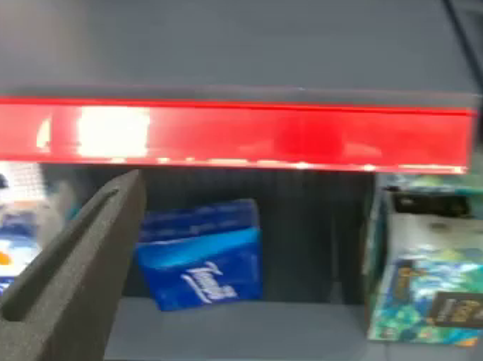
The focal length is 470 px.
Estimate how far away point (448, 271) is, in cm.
46.8
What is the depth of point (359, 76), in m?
0.284
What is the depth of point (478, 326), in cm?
56.2
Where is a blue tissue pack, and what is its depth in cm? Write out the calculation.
Pixel: (198, 244)
Edge pixels: (139, 265), (259, 247)
Span in pixels = √((259 - 139)² + (265 - 247)²) = 121 px
True span ≈ 14.5 cm
Depth = focal length · true span / span in pixels = 470 · 14.5 / 121 = 56.3 cm
